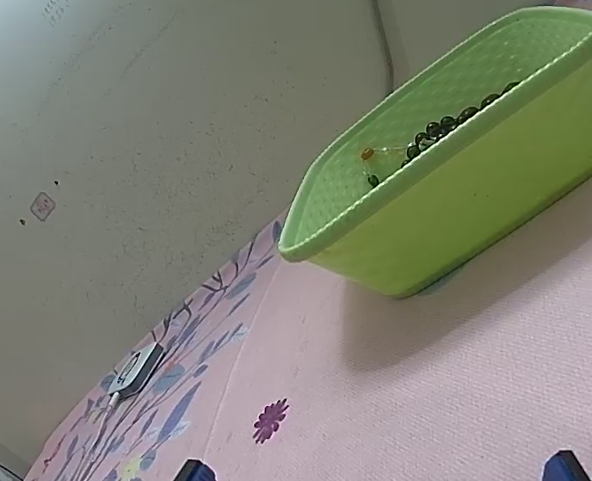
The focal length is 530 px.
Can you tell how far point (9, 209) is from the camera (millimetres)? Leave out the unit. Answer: 585
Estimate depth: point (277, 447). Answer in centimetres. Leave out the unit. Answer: 22.8
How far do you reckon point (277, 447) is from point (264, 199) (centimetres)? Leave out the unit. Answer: 35.0
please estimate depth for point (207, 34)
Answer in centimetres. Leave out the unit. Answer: 47.5
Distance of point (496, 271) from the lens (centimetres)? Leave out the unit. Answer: 20.2
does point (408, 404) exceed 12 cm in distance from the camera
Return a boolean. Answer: true
